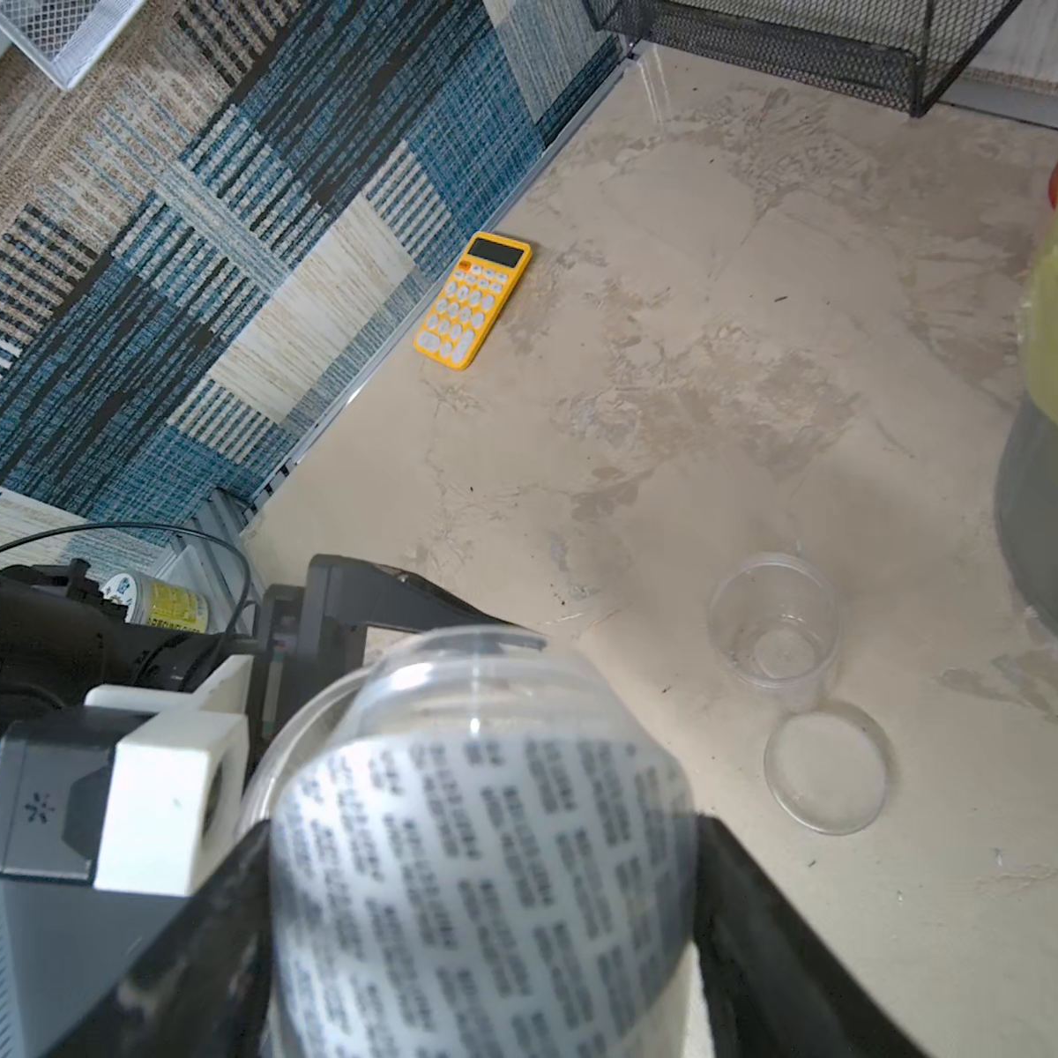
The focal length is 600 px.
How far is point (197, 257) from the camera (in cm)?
59.4
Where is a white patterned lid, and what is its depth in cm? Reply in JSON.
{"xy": [480, 916], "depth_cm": 7.4}
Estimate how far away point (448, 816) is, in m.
0.076
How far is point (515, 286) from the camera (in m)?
0.623
